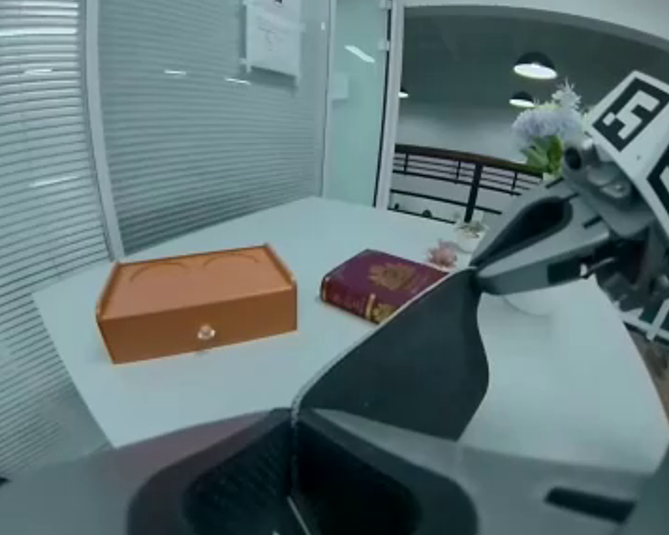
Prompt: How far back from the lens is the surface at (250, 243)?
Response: 65.2 centimetres.

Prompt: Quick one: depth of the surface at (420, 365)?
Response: 16.1 centimetres.

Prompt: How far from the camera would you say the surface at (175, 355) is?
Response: 30.7 centimetres.

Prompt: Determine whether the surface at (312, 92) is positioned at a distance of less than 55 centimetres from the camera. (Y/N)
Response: N.

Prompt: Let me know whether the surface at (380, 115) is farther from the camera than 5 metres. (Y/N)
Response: N.

